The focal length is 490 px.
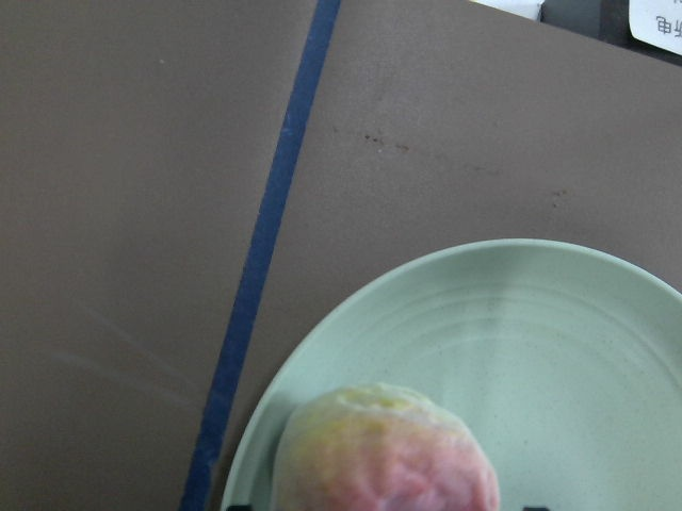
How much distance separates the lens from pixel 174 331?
20.1 centimetres

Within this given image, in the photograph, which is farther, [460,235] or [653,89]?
[653,89]

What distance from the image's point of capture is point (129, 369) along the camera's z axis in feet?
0.645

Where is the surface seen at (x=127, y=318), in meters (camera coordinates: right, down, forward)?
(-0.087, 0.026, 0.198)

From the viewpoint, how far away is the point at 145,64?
0.688ft

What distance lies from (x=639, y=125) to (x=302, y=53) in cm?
16.7

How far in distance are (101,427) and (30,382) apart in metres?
0.032

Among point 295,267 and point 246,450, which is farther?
point 295,267

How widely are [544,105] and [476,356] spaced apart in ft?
0.404

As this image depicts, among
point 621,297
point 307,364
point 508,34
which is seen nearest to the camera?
point 307,364

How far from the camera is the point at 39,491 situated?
188 millimetres

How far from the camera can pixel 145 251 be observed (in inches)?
7.95

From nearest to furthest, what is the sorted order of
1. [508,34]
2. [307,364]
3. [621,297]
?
1. [307,364]
2. [621,297]
3. [508,34]

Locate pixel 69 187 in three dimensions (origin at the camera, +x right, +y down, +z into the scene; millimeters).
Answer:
(-111, -27, 200)

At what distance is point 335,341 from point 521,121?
13.7 centimetres

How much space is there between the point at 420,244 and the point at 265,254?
6.8 centimetres

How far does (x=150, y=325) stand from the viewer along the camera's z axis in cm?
19.9

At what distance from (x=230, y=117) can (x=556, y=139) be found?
151mm

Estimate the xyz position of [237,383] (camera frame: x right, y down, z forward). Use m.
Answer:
(-0.043, 0.053, 0.202)

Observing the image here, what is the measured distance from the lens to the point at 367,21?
226mm

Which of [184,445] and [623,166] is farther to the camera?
[623,166]

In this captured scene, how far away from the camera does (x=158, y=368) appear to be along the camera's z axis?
0.198 metres

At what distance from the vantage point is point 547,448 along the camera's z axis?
210mm
